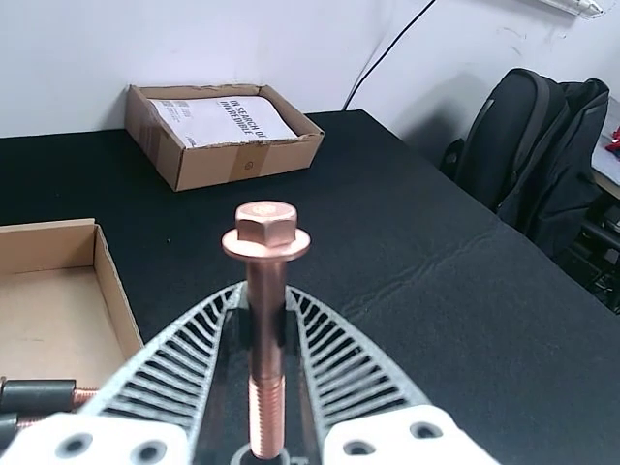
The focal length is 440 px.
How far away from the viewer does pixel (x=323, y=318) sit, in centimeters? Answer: 10.6 centimeters
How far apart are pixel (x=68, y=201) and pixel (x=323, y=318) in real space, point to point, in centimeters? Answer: 32.7 centimeters
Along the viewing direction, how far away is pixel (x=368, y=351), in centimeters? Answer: 9.4 centimeters
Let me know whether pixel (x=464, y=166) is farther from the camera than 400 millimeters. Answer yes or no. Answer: yes
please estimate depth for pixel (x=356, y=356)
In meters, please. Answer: 0.093 meters
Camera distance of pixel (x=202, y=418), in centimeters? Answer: 8.2 centimeters
